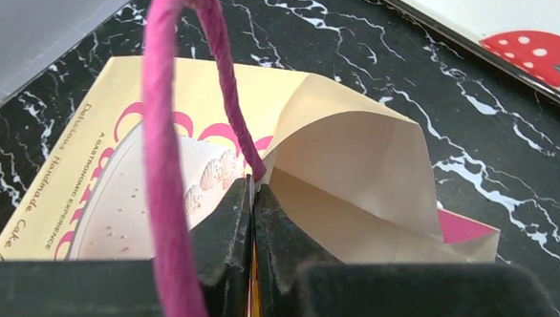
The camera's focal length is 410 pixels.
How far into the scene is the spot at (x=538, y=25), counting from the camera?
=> Maybe 0.356 meters.
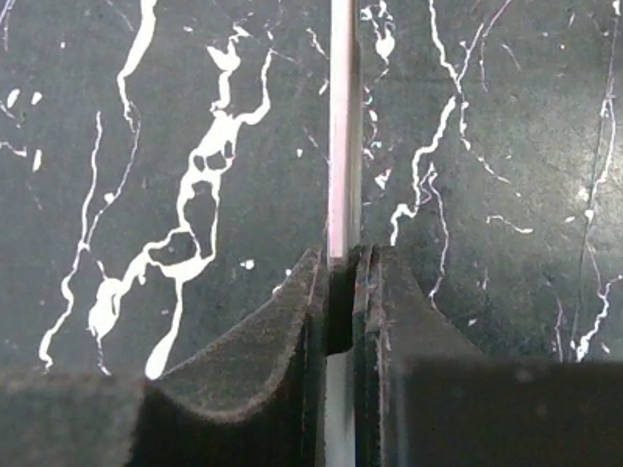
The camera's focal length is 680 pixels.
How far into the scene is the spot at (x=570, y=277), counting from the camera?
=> Maybe 0.180 meters.
